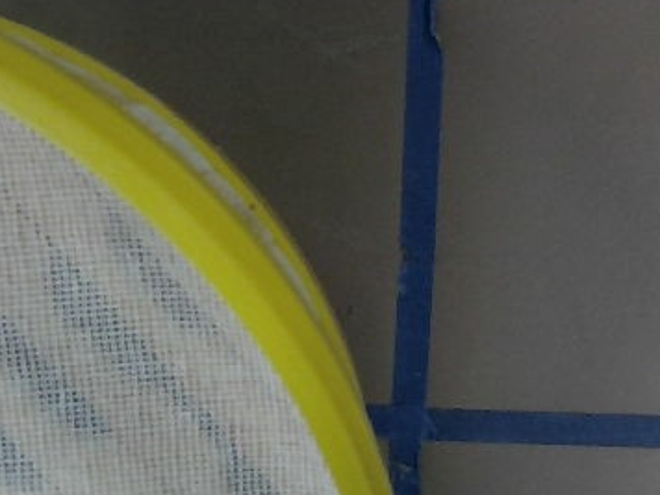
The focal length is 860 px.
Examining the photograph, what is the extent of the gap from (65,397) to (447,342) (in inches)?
4.27

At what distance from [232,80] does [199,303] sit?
8.2cm

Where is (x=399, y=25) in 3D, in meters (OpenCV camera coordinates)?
(0.019, -0.059, 0.236)

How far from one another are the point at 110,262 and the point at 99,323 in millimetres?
15

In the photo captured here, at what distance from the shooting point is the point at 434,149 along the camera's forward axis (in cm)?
24.0

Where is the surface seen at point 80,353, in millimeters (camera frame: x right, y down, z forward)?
(-55, 23, 188)

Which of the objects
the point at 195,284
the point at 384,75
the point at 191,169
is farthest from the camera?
the point at 384,75

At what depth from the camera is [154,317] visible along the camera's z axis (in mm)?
182

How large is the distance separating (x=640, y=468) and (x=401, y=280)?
91 millimetres

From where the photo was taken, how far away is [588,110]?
0.783ft

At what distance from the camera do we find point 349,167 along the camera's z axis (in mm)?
240

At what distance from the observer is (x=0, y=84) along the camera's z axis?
14.0cm

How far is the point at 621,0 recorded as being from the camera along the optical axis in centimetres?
23.5

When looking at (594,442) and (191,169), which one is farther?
(594,442)

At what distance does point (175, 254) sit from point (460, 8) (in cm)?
11.1

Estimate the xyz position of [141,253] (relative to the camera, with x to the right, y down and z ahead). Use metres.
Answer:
(-0.039, 0.001, 0.178)

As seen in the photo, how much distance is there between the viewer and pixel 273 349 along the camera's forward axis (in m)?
0.145

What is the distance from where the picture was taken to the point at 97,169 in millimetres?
141

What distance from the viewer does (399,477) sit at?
252mm

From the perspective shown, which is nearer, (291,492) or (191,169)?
(191,169)

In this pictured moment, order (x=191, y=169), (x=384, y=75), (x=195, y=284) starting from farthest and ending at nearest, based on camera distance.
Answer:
(x=384, y=75)
(x=195, y=284)
(x=191, y=169)

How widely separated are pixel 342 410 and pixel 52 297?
0.254ft

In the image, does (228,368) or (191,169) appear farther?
(228,368)
